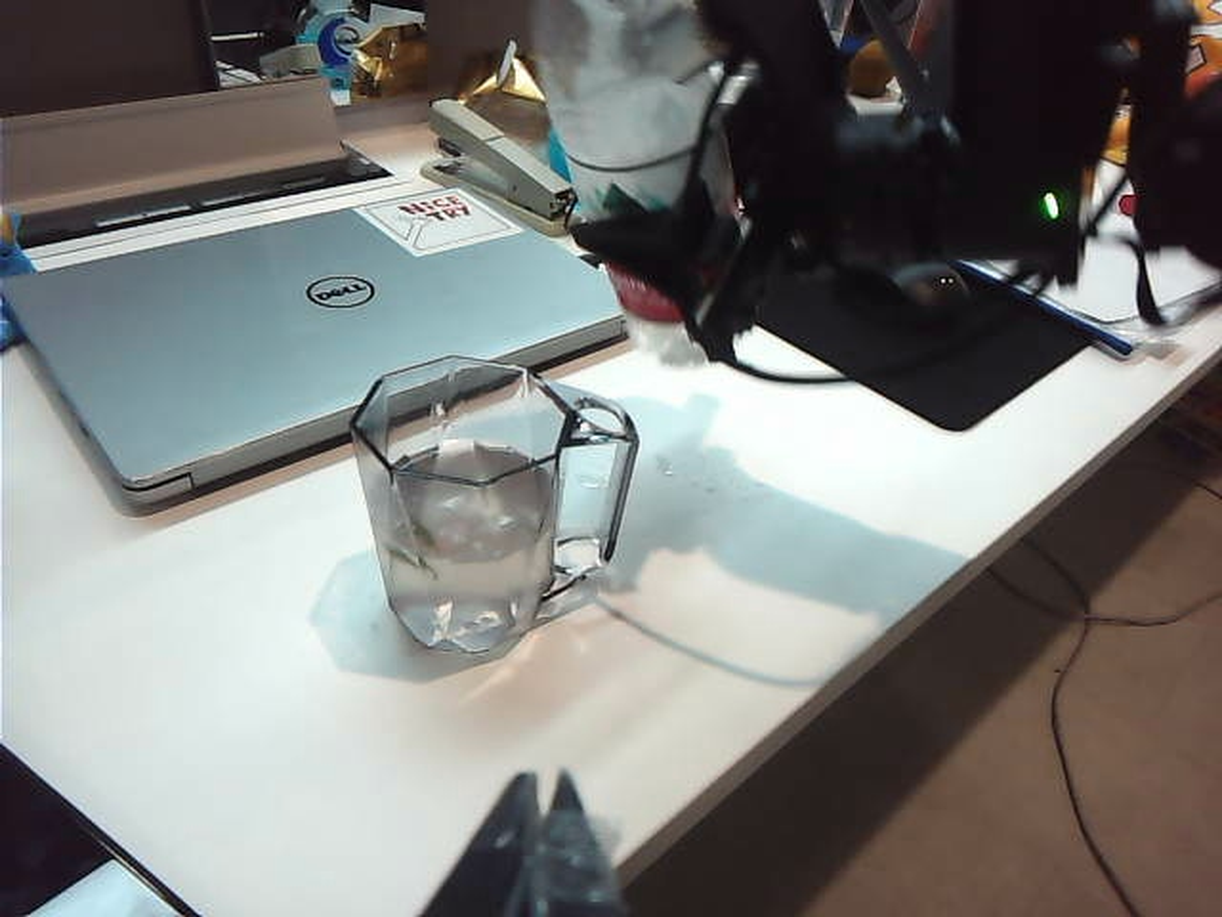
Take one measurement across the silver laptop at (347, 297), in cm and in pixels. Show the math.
Real size ~ 31.9 cm
Endpoints: (64, 401), (532, 230)
Apparent size = sqrt((532 - 64)**2 + (401 - 230)**2) = 498 px
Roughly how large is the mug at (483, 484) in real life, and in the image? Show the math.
Real size ~ 12.0 cm
Endpoints: (448, 650), (509, 365)
Apparent size = sqrt((509 - 448)**2 + (650 - 365)**2) = 291 px
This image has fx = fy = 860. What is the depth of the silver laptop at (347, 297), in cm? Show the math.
Distance = focal length * real size / apparent size = 860 * 31.9 / 498 = 55.1 cm
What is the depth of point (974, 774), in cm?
118.0
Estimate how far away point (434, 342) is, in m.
0.503
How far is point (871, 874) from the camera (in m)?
1.054
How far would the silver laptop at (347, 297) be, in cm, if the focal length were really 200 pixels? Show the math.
Distance = focal length * real size / apparent size = 200 * 31.9 / 498 = 12.8 cm
